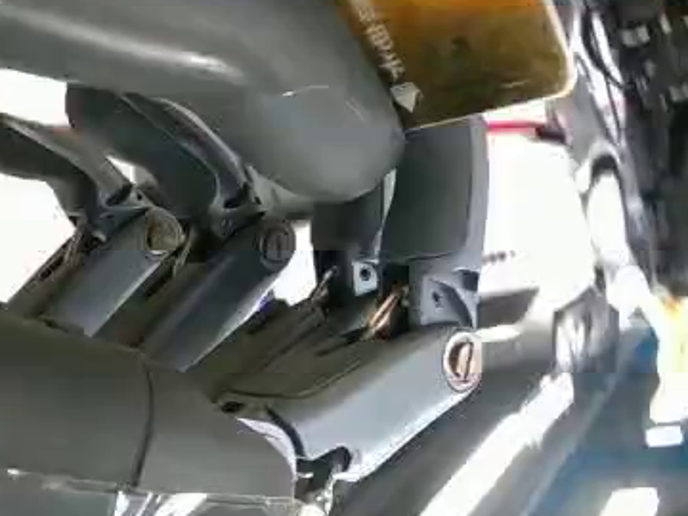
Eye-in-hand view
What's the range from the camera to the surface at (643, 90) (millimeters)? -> 1933 mm or so.
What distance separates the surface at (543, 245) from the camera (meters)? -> About 7.560 m from the camera.
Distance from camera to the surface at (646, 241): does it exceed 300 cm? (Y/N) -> N
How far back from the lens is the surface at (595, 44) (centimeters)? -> Around 196.3 cm.
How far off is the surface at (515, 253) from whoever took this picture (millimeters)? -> That's 7762 mm.
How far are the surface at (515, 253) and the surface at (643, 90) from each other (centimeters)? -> I get 591.0 cm.
